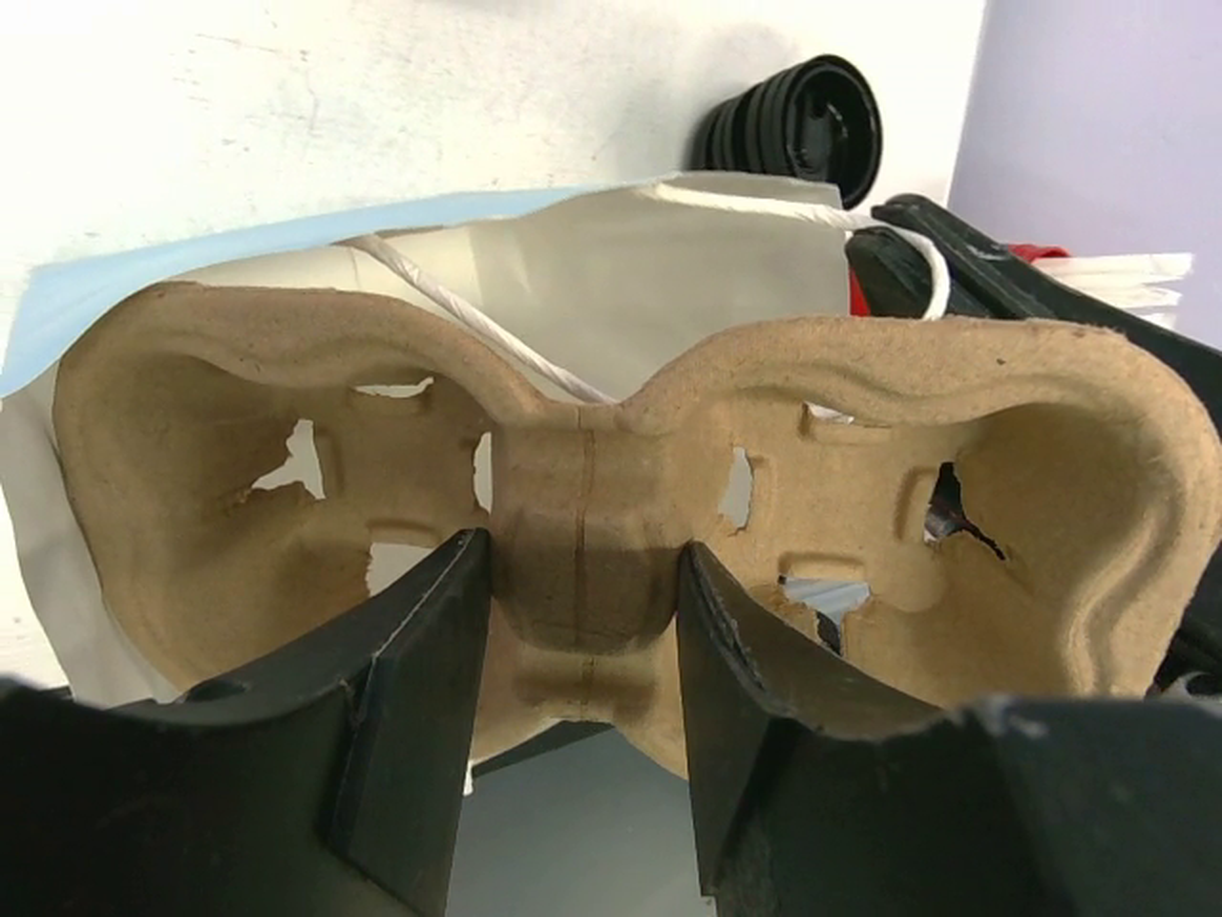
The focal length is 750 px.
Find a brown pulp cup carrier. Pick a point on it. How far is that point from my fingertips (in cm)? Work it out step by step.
Where the fingertips would meet: at (581, 553), depth ≈ 14.9 cm
Brown pulp cup carrier: at (1079, 444), depth ≈ 13.4 cm
Forward = object depth - fingertip depth = 13.4 - 14.9 = -1.5 cm
Right of the fingertips ≈ 9.0 cm
Down from the fingertips ≈ -2.1 cm
Total distance = √(forward² + right² + down²) = √((-1.5)² + 9.0² + (-2.1)²) = 9.4 cm
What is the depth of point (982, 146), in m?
0.716
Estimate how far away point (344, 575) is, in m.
0.183
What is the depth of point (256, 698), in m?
0.070
